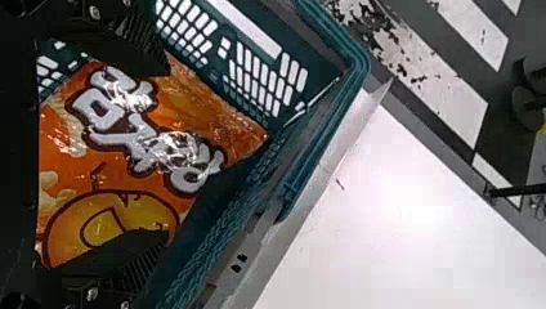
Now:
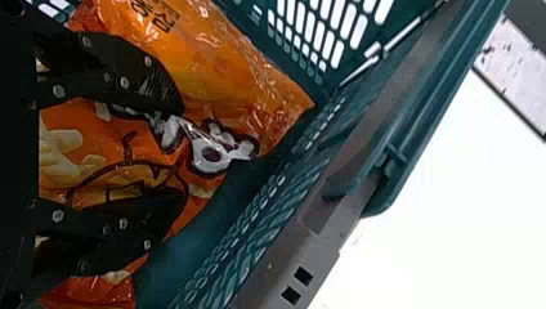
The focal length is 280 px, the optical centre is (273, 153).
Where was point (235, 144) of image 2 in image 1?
moved
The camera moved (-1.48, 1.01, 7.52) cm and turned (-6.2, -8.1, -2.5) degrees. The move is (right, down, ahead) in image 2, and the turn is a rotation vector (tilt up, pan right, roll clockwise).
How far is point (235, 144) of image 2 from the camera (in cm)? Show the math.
In image 1: it moved, so can't triangulate
Estimated depth ≈ 19.9 cm
